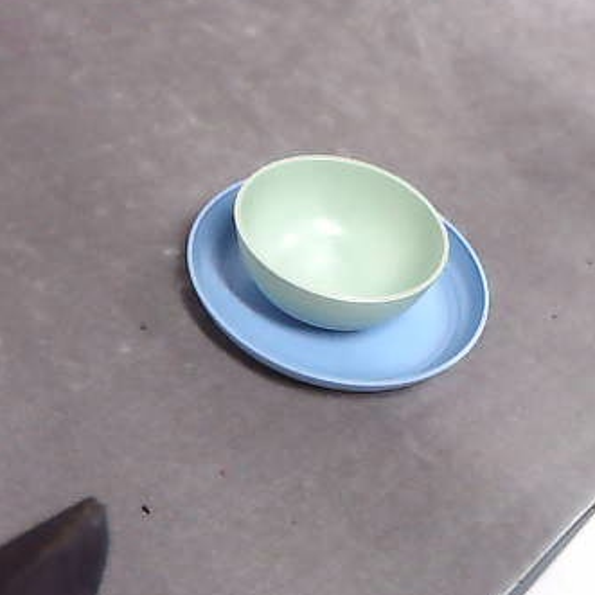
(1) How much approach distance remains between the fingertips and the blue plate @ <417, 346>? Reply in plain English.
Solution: 38.3 cm along the approach axis.
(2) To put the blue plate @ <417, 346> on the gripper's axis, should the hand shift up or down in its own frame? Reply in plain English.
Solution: Go down.
